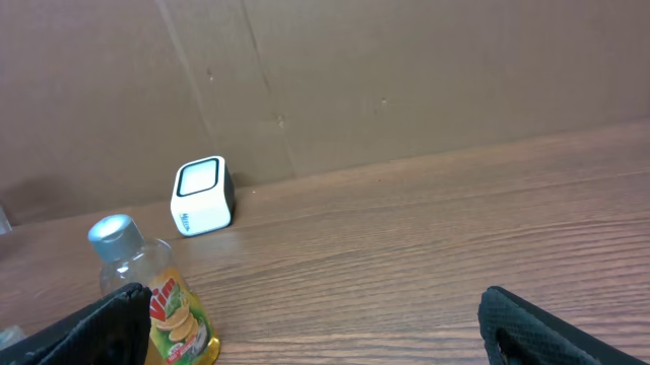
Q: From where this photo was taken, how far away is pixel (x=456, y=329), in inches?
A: 11.0 inches.
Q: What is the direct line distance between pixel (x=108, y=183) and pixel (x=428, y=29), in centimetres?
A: 72.2 centimetres.
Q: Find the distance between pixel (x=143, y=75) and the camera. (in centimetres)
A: 60.7 centimetres.
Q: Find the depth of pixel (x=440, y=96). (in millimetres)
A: 556 millimetres.
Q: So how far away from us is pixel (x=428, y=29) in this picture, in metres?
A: 0.514 metres.
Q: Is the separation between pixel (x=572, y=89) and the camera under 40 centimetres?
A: No.
